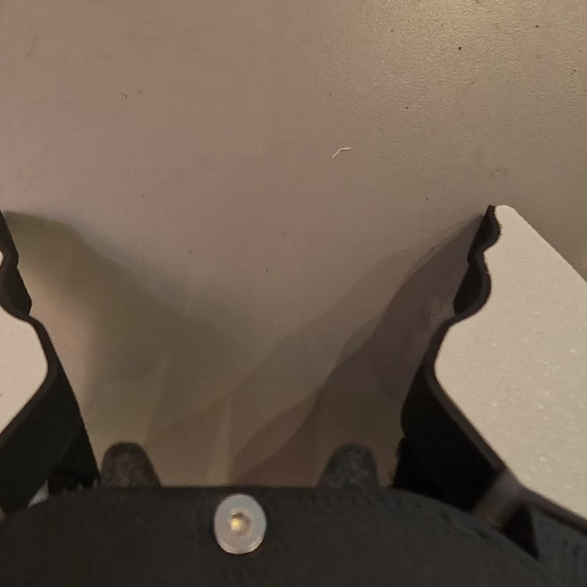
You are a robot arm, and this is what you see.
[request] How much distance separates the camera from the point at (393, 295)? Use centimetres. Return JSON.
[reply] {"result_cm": 13.8}
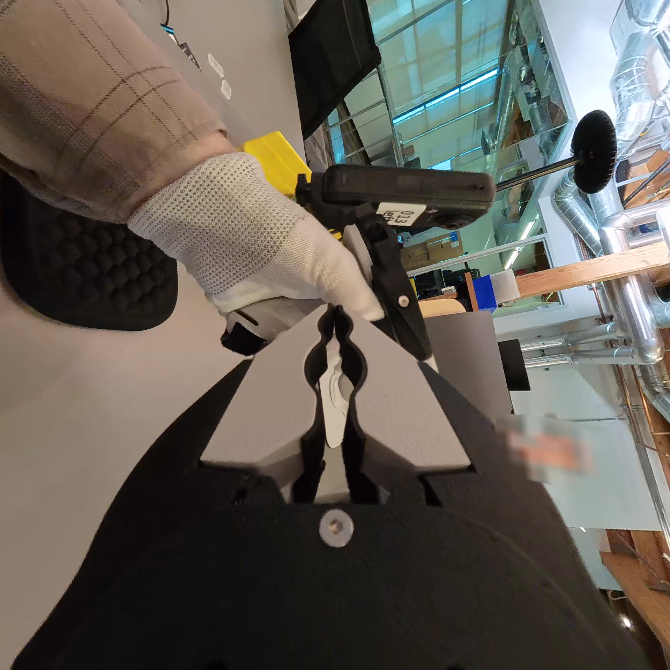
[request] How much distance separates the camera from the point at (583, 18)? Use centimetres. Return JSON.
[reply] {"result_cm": 257.1}
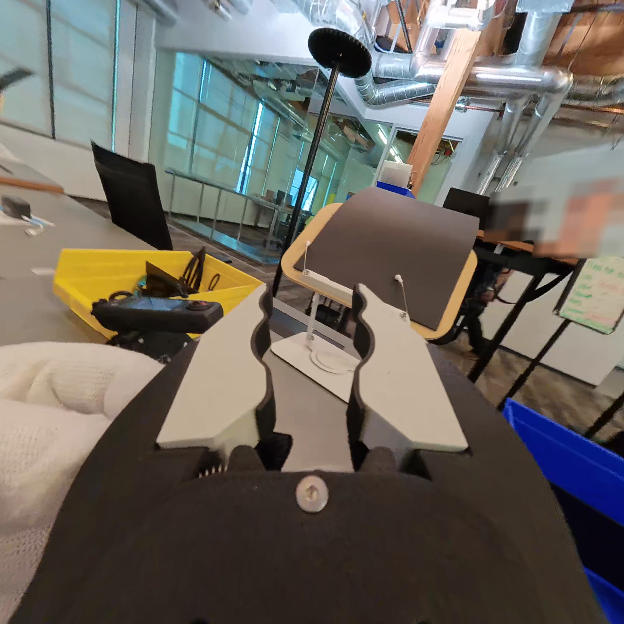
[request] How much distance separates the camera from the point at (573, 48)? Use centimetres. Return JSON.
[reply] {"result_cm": 260.8}
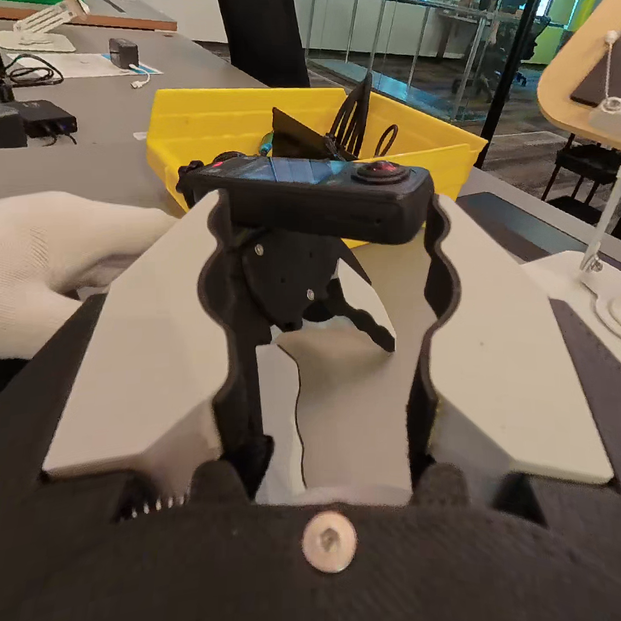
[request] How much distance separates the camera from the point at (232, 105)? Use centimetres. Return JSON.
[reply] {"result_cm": 46.7}
